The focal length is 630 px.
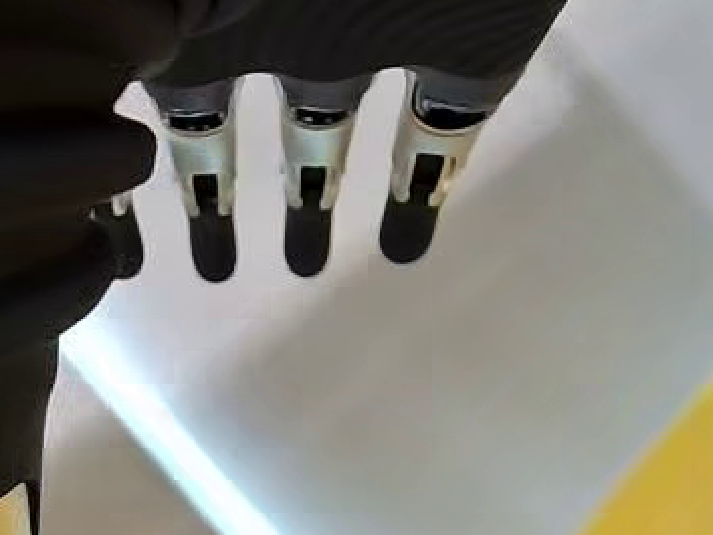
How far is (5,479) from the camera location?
0.210ft

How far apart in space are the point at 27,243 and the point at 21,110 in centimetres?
1.2

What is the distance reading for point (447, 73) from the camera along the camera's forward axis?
10.9 cm

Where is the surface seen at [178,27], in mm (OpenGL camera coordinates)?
(-17, 22, -63)

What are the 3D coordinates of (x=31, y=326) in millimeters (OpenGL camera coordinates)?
(-31, -5, -58)

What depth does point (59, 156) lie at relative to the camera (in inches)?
2.12

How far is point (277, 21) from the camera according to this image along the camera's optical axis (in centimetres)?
8.5

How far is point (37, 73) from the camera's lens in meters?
0.051

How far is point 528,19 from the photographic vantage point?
9.6 centimetres

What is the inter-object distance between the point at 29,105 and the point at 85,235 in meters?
0.016

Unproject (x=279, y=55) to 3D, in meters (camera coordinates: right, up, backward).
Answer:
(-0.011, 0.028, -0.092)

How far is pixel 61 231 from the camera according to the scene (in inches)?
2.35

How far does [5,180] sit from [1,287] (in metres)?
0.011

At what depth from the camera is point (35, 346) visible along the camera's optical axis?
60 mm

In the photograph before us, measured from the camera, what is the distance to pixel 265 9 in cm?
8.2
